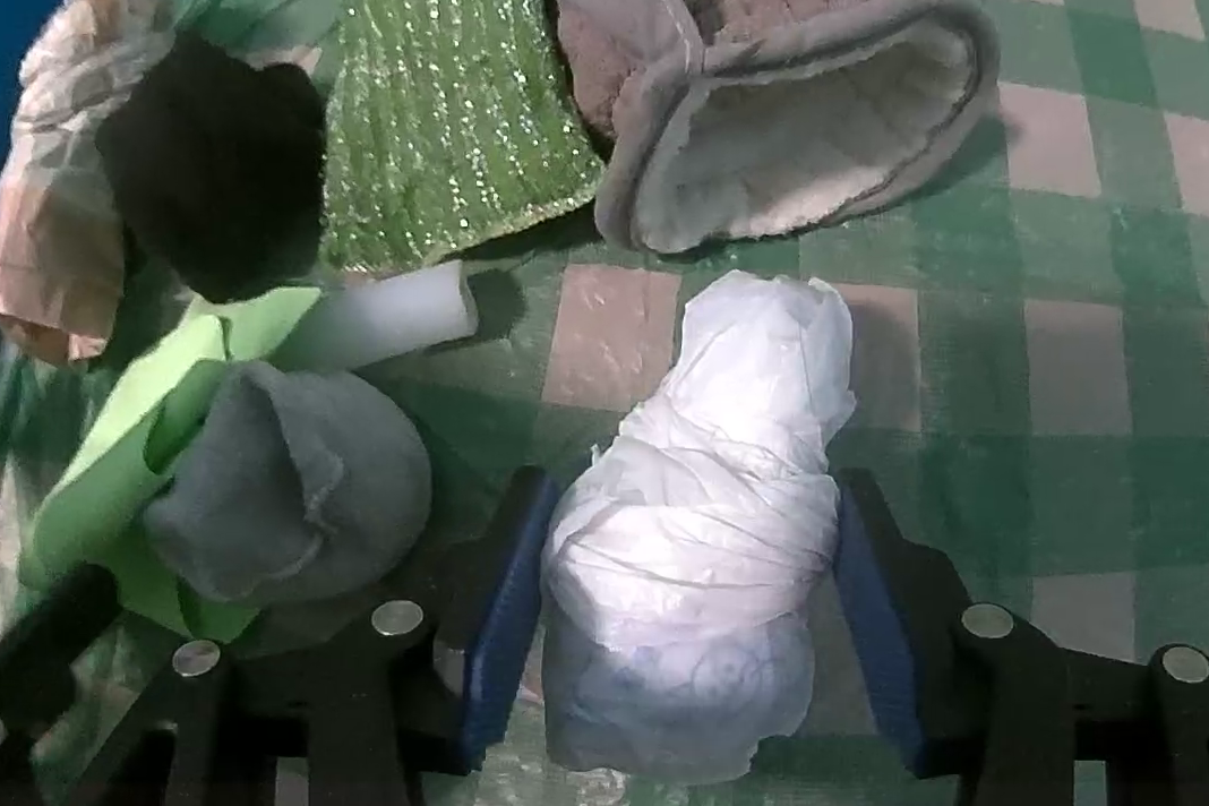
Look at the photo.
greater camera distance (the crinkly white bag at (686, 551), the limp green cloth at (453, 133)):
the limp green cloth
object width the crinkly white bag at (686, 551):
4 cm
